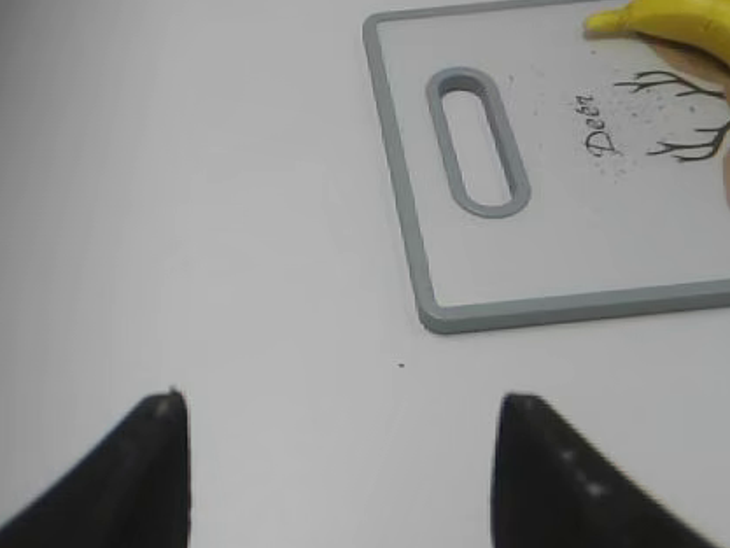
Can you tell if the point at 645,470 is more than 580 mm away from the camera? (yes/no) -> No
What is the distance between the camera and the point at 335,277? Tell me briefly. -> I'd say 411 mm.
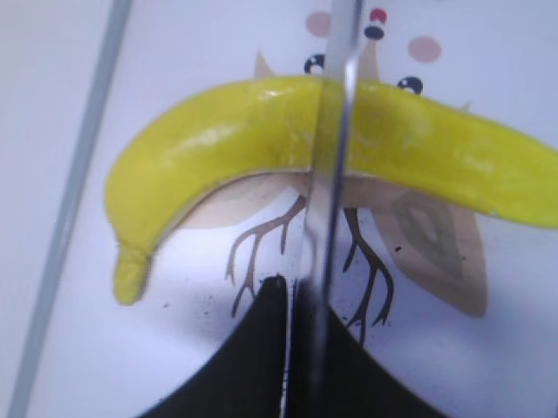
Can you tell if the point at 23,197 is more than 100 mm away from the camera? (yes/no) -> Yes
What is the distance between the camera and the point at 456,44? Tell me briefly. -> I'd say 178 mm.
